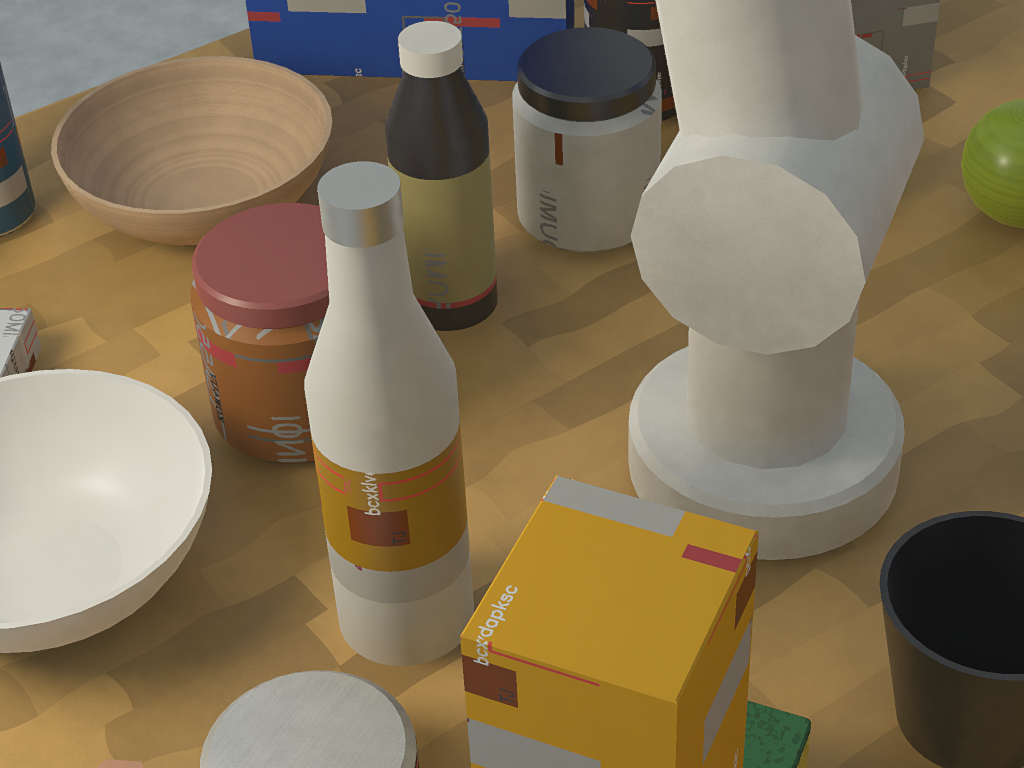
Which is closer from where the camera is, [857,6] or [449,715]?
[449,715]

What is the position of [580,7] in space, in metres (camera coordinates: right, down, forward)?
(0.044, -0.243, 1.228)

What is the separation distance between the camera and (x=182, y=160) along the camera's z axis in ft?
3.626

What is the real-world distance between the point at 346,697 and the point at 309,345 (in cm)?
17.7

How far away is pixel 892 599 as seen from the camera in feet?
2.488

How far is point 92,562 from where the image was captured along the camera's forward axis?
2.844 feet

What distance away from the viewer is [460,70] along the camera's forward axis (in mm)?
912

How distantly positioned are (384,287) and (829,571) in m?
0.268

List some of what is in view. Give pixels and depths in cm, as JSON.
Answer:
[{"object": "bottle", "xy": [443, 179], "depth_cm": 92.5}, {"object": "bowl", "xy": [191, 145], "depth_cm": 111.0}]

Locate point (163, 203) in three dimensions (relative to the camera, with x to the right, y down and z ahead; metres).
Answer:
(-0.197, -0.102, 1.076)

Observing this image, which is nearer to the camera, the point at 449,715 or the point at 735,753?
the point at 735,753

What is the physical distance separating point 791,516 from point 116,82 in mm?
491

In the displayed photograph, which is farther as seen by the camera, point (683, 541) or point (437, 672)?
point (437, 672)

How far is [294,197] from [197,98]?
0.416 ft

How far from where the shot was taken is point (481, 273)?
973 mm

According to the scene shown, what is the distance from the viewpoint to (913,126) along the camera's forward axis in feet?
2.621

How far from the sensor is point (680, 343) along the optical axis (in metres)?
0.973

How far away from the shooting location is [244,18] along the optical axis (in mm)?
2774
